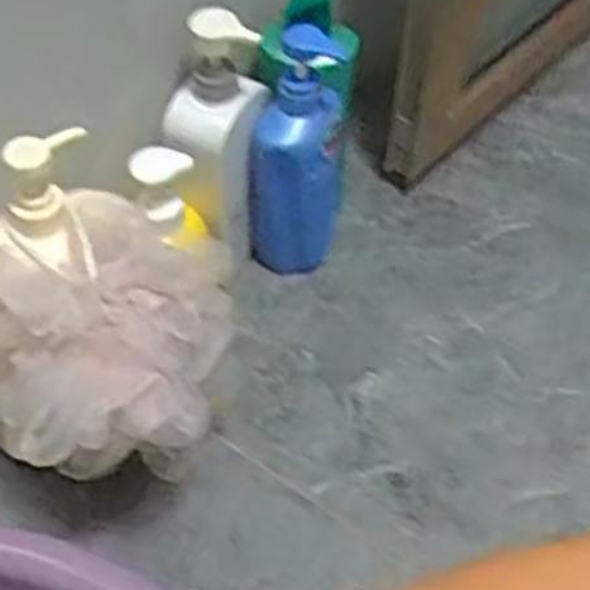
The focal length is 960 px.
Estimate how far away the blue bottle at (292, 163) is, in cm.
86.1
